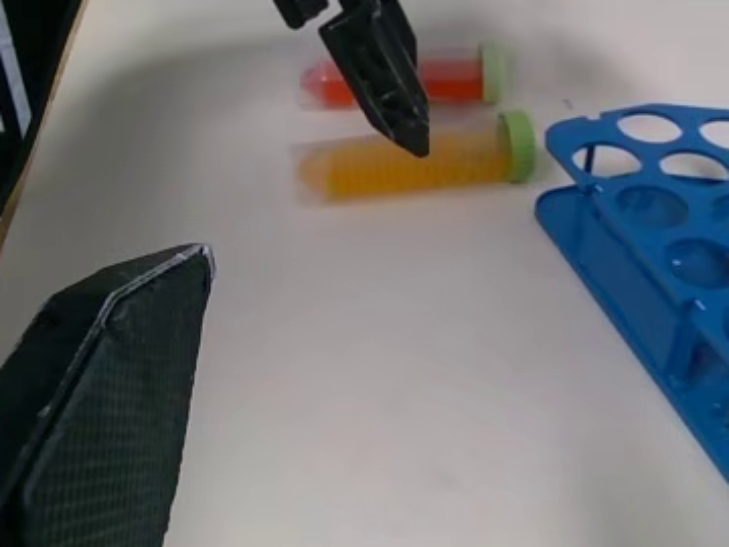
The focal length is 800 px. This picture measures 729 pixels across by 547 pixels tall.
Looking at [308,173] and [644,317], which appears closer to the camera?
[644,317]

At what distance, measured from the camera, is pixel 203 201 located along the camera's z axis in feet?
1.264

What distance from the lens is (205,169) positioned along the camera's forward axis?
1.331 ft

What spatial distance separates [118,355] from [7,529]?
0.019m

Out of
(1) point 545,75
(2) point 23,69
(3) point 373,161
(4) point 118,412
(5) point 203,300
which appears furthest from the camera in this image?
(2) point 23,69

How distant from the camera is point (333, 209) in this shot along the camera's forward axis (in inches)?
14.84

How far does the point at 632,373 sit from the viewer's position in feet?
0.969

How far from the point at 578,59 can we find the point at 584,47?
1.8 cm

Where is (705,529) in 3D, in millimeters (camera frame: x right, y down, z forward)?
(107, 80, 247)

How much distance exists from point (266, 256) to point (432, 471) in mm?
131

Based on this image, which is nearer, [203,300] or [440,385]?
[203,300]

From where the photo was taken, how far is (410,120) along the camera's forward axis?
346 millimetres

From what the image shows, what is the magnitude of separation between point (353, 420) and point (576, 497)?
8.0 centimetres

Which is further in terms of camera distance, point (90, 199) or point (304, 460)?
point (90, 199)

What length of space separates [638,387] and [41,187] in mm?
296

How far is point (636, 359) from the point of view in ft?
0.985

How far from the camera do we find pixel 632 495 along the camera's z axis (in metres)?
0.258

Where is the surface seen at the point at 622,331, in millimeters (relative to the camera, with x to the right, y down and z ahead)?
(100, 22, 305)

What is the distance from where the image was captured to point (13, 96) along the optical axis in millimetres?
873

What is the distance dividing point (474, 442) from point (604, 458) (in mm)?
44

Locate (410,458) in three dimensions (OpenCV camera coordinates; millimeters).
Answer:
(15, 62, 272)

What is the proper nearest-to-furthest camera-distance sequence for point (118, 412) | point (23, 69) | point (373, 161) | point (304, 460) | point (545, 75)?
point (118, 412) < point (304, 460) < point (373, 161) < point (545, 75) < point (23, 69)

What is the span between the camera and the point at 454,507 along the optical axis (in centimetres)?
25.7
